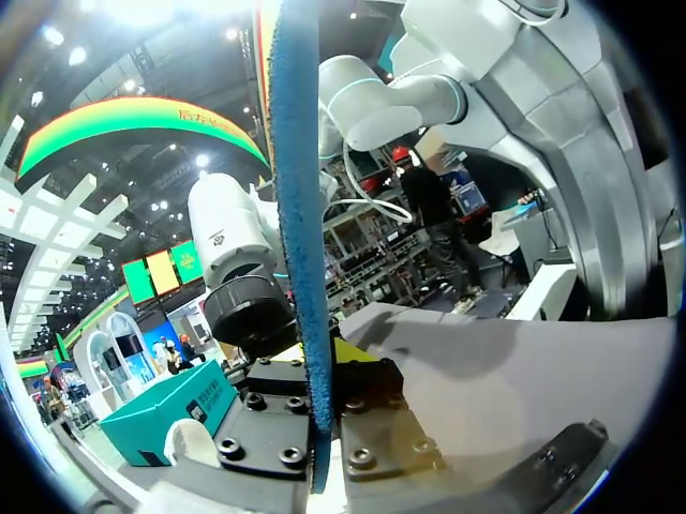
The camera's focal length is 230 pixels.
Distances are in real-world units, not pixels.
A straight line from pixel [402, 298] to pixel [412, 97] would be 95.2 in long.
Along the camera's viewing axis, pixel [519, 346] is 8.4 in out.
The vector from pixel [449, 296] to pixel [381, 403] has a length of 103.7 in.
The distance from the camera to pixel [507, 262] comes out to 73.7 in.
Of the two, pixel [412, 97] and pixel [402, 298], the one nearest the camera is pixel [412, 97].
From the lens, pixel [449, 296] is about 91.5 in away.
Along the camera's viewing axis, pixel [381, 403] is 2.5 in out.
